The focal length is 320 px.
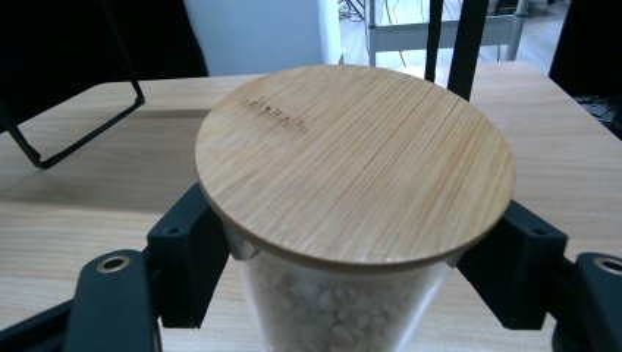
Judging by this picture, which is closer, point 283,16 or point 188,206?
point 188,206

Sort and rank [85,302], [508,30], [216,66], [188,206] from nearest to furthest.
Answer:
[85,302] → [188,206] → [508,30] → [216,66]

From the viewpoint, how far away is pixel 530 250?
0.06 meters

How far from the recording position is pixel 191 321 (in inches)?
2.74

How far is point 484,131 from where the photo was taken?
0.07 meters

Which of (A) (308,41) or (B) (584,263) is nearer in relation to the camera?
(B) (584,263)

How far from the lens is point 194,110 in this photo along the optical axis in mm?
425

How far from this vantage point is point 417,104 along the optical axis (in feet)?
0.26

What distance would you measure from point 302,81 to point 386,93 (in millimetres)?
23

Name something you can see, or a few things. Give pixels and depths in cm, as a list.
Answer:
- round wooden lid (352, 182): 6.0 cm

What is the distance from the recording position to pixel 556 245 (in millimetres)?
64

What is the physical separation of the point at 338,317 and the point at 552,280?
0.04m

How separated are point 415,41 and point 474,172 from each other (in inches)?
67.68

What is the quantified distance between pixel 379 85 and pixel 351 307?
5.7 centimetres

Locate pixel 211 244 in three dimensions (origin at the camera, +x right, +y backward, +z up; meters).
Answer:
(-0.024, -0.076, -0.016)

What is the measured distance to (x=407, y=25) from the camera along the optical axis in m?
1.53

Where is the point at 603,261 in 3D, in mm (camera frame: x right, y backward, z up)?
(56, -61, -16)

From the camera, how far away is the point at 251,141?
0.07 metres
